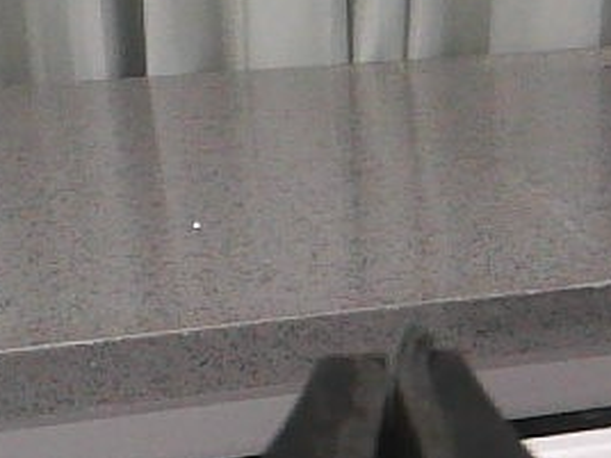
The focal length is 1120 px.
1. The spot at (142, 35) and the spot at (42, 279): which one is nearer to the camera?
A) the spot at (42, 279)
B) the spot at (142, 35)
A
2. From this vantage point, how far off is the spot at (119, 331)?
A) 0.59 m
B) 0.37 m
A
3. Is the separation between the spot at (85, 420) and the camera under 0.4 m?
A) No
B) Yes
A
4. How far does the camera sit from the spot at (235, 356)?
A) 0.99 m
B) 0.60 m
B
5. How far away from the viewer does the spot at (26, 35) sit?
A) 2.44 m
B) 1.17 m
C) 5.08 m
B
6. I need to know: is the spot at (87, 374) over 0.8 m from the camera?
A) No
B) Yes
A
